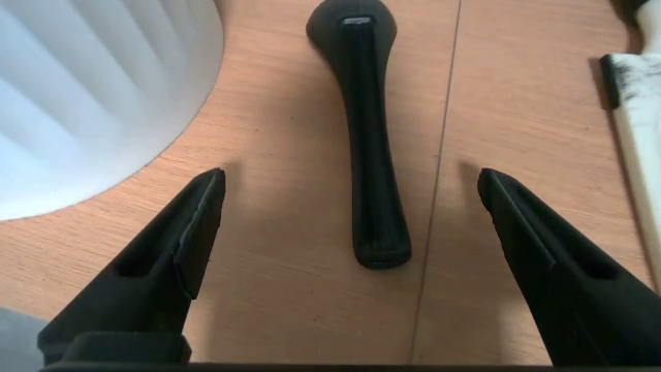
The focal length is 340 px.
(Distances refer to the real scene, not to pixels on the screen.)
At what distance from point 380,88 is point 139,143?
116mm

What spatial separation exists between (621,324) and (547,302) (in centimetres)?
2.1

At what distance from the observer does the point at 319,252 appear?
137mm

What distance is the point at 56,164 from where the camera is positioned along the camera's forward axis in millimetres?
140

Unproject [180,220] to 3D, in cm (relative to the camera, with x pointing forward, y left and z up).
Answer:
(9.5, 4.2, -1.0)

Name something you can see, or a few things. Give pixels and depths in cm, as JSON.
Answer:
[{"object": "pale handle", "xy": [635, 134], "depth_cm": 13.8}]

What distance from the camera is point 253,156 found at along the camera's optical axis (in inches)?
6.00

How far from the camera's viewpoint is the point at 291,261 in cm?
13.6

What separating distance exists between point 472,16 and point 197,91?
15.3cm

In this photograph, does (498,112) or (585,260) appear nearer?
(585,260)

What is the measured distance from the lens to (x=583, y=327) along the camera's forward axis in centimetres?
7.2

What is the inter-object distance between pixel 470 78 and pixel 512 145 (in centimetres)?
4.0

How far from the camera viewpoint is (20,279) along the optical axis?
13.7 cm

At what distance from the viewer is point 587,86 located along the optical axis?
0.523 ft

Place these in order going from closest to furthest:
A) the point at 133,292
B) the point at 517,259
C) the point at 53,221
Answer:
the point at 133,292, the point at 517,259, the point at 53,221

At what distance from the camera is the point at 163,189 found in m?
0.15

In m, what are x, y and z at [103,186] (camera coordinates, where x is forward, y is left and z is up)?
(0.158, 0.106, -0.001)
